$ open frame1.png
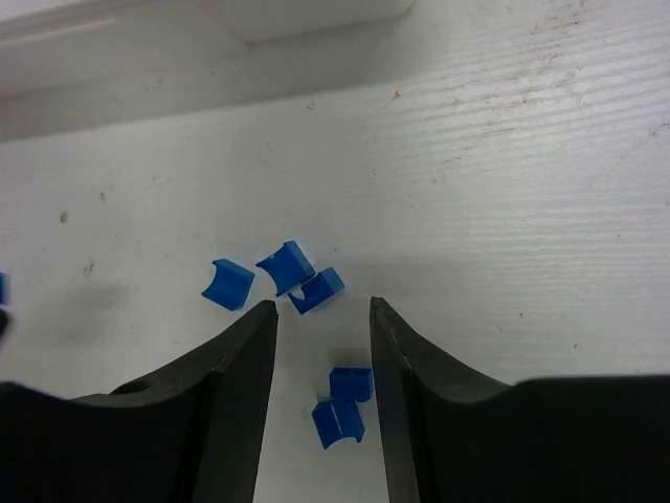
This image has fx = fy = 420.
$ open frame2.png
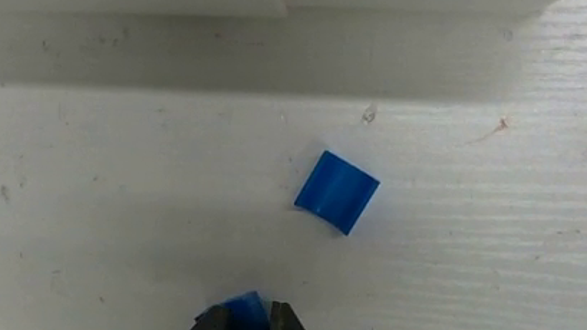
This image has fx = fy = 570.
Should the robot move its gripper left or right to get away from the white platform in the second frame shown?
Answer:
left
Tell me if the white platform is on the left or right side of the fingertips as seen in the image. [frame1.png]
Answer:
right
